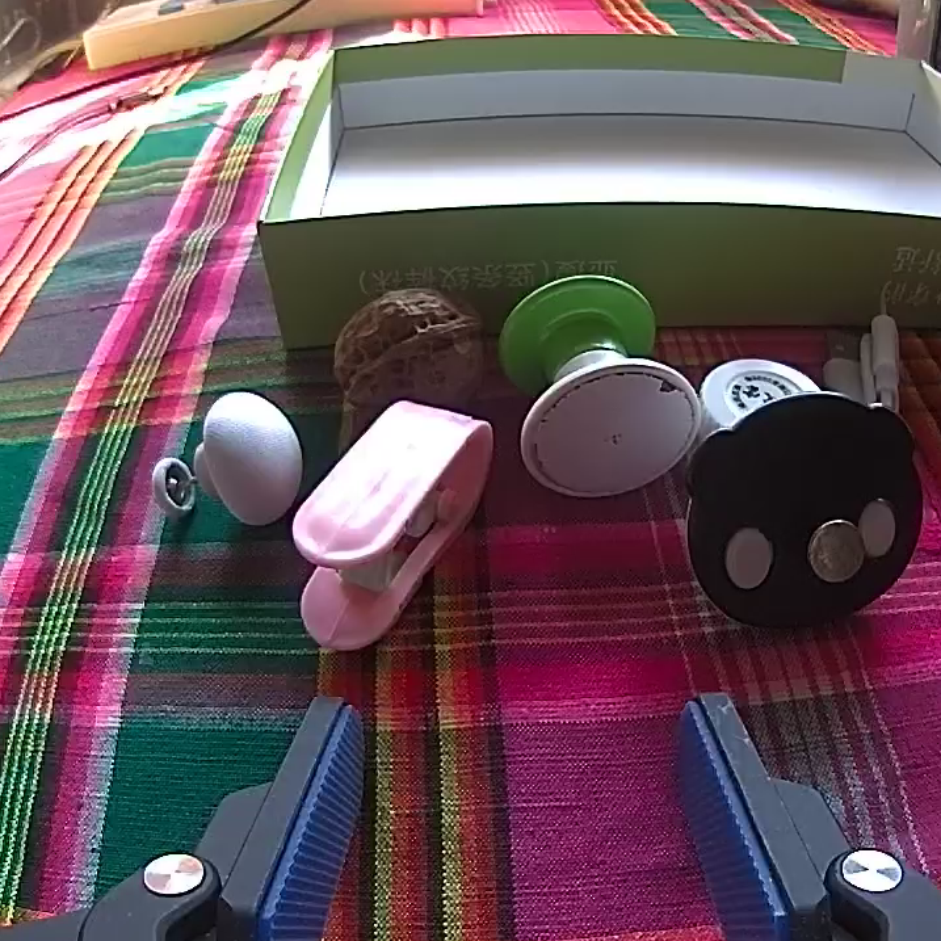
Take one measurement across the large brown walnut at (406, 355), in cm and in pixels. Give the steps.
True size ≈ 3.2 cm
Edges: (334, 376), (483, 333)
Size in the image = sqrt((483 - 334)^2 + (376 - 333)^2) = 155 px
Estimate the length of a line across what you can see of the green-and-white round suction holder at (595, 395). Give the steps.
True size ≈ 4.4 cm
Edges: (541, 287), (640, 485)
Size in the image = sqrt((640 - 541)^2 + (485 - 287)^2) = 221 px
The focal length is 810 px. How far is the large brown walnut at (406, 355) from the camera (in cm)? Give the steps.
Distance = focal length * true size / size in the image = 810 * 3.2 / 155 = 16.7 cm
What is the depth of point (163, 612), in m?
0.144
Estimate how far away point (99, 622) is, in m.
0.142
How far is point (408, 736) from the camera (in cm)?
12.8
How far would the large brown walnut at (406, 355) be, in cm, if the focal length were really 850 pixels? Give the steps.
Distance = focal length * true size / size in the image = 850 * 3.2 / 155 = 17.5 cm
